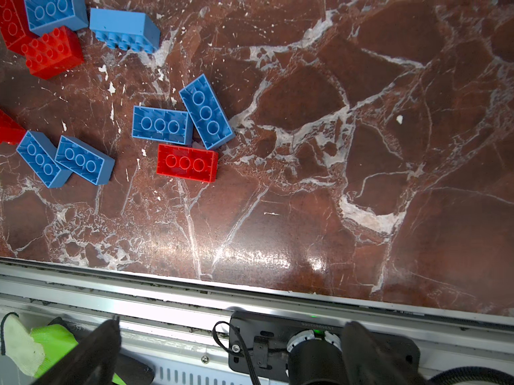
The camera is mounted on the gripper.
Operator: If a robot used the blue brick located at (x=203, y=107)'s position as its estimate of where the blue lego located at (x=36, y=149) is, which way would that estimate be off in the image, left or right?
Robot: right
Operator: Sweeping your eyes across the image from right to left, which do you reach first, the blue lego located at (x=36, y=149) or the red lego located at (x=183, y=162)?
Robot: the red lego
